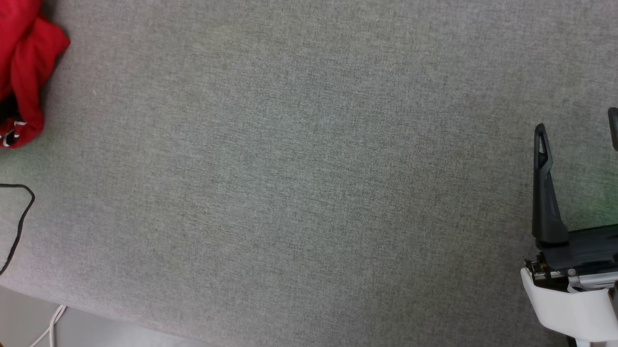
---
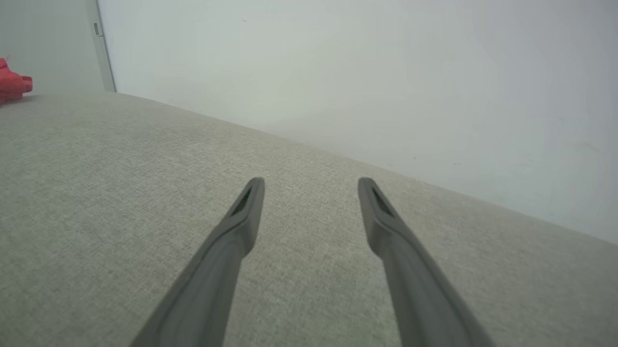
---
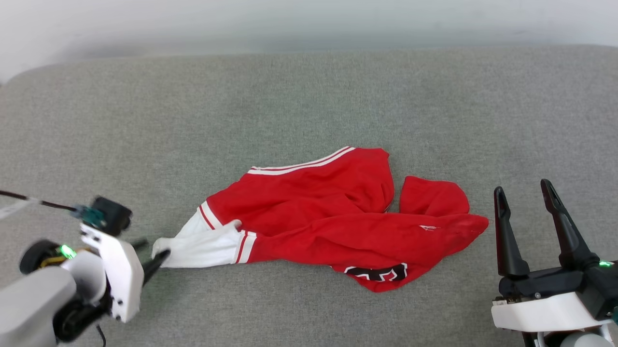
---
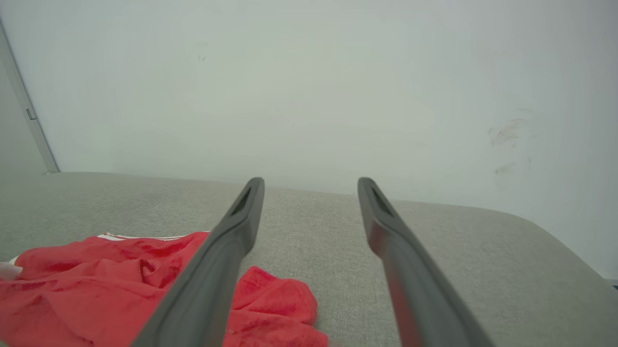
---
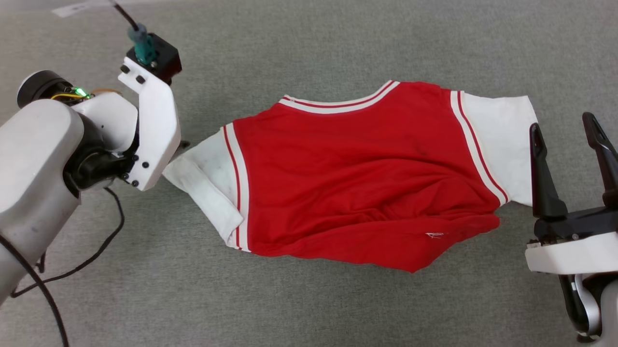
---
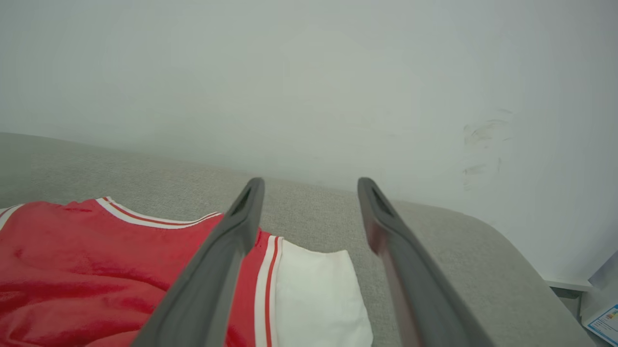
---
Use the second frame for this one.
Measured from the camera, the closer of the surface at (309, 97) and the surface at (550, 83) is the surface at (550, 83).
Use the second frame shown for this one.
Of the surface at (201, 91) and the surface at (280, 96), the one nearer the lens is the surface at (280, 96).
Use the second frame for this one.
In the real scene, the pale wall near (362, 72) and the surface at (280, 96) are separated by 191 mm, point to point.
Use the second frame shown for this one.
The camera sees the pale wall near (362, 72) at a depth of 441 mm.
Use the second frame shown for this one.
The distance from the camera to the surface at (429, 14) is 364 mm.
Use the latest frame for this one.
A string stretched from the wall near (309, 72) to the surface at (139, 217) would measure 399 mm.
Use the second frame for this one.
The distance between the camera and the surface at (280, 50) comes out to 491 mm.
